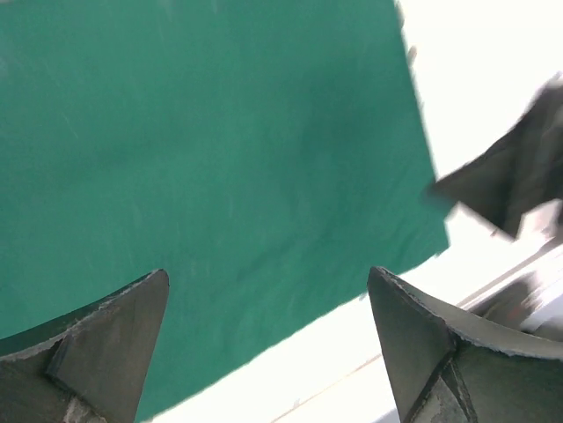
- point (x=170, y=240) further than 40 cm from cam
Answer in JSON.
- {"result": false}
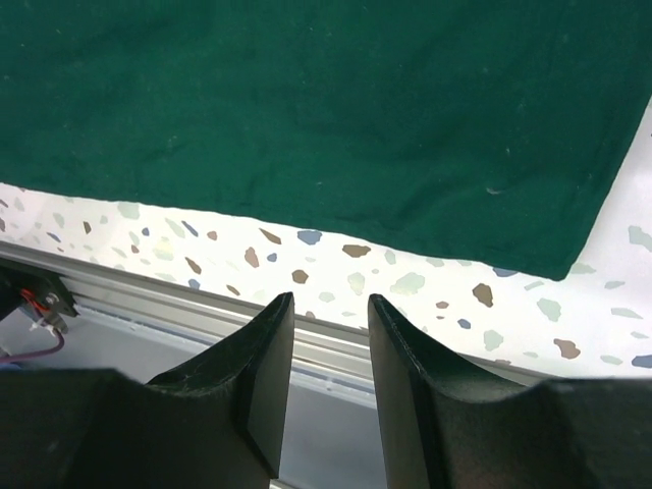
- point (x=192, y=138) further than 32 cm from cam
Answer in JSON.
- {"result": false}
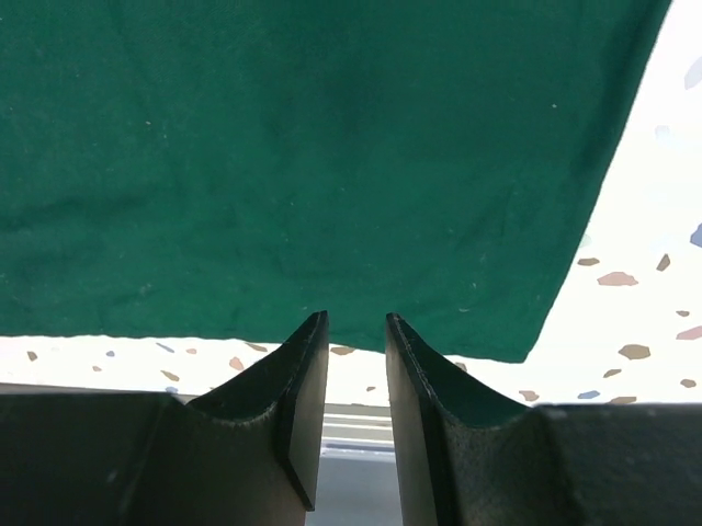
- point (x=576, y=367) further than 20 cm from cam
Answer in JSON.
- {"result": true}
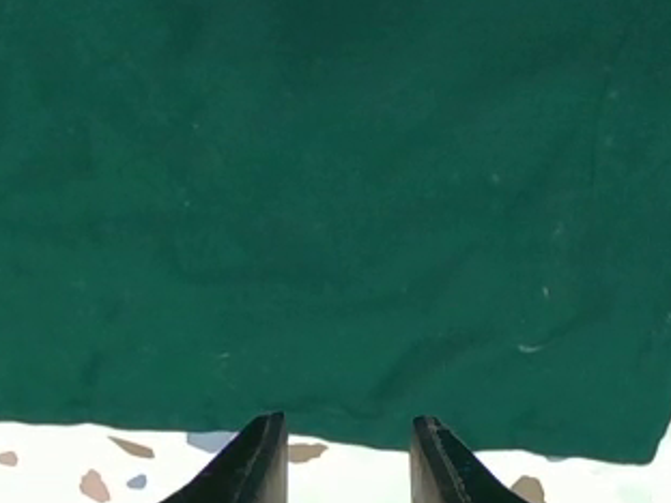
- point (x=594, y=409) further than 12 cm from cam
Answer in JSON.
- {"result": true}
